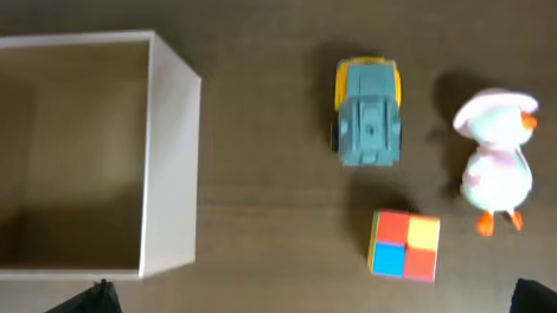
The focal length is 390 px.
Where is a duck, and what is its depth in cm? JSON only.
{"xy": [494, 119], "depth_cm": 32.5}
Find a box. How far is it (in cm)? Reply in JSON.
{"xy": [65, 110], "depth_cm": 41.1}
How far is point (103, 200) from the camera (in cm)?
39.2
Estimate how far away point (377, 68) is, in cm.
32.2
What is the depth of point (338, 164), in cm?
38.0
